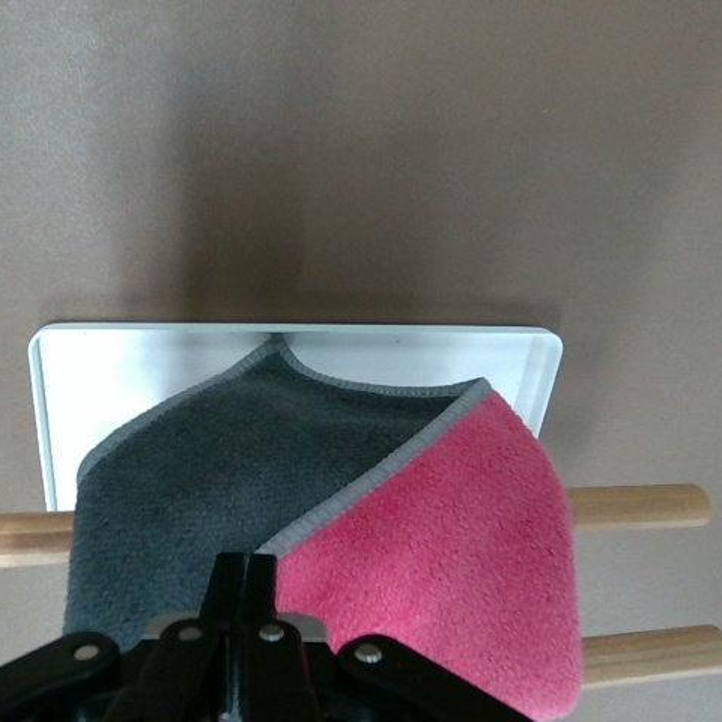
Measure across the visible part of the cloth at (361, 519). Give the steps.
Physical size ~ 14.8 cm
Edge pixels: (80, 471), (570, 556)
Size in the image = sqrt((570 - 80)**2 + (556 - 471)**2) = 497 px
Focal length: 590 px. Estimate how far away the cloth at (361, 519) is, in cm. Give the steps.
Depth = focal length * physical size / size in the image = 590 * 14.8 / 497 = 17.6 cm
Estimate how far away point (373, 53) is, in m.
0.222
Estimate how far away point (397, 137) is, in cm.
23.6
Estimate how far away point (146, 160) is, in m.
0.225
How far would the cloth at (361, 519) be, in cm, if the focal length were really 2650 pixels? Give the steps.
Depth = focal length * physical size / size in the image = 2650 * 14.8 / 497 = 78.9 cm
